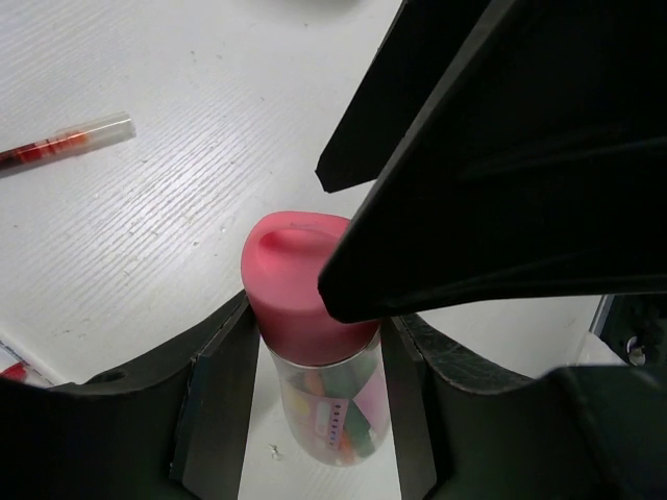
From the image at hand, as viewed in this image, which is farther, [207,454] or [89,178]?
[89,178]

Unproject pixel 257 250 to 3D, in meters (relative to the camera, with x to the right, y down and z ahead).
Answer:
(-0.023, -0.002, 0.117)

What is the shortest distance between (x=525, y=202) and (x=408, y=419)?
0.05 m

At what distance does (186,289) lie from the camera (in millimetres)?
257

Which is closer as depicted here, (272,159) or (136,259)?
(136,259)

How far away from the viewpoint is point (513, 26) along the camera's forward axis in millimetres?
54

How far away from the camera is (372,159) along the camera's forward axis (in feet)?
0.48

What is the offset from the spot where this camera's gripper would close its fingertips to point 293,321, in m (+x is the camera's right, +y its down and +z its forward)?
(-0.006, 0.002, -0.038)

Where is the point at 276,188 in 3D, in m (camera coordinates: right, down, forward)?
(-0.043, -0.049, 0.296)

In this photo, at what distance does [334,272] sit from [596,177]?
4.6 centimetres

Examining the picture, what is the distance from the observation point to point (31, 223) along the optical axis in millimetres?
234

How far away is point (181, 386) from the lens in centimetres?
7.2

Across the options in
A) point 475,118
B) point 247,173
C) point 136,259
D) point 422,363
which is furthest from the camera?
point 247,173

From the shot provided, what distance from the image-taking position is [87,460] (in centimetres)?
5.1

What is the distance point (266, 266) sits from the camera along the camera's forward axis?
11.5cm

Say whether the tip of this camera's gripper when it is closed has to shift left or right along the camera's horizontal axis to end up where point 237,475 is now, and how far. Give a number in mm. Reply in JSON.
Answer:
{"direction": "left", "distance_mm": 21}

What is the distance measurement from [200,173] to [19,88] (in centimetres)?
11.7

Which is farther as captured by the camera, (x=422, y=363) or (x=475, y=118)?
(x=422, y=363)

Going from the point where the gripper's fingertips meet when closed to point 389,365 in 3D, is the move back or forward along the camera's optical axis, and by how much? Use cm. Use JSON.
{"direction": "back", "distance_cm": 2.8}

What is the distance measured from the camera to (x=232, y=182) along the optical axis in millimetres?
285

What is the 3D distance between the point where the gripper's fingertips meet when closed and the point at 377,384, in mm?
38

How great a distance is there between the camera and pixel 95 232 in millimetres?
245

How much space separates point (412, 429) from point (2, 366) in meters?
0.22

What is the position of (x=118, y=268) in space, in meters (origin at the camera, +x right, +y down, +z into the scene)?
(-0.132, 0.007, 0.245)

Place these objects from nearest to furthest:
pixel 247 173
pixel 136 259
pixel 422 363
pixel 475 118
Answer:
pixel 475 118, pixel 422 363, pixel 136 259, pixel 247 173

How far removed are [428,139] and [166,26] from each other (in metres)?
0.31
